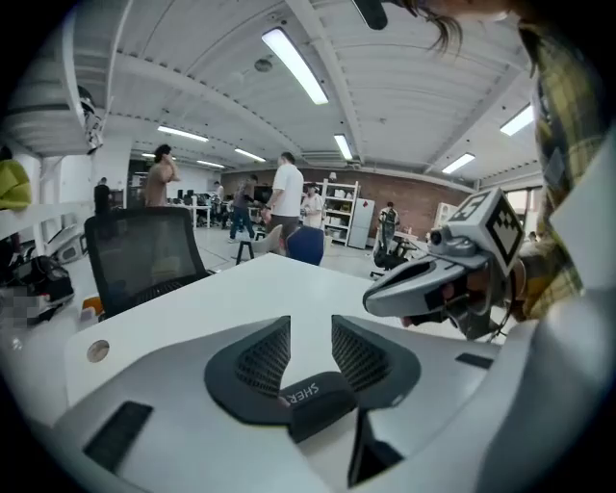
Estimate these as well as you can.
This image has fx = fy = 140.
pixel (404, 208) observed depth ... 402.0 centimeters
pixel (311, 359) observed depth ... 23.0 centimeters
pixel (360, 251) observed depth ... 413.5 centimeters
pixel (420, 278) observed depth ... 11.8 centimeters
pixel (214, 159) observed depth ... 456.2 centimeters
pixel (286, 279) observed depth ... 51.3 centimeters
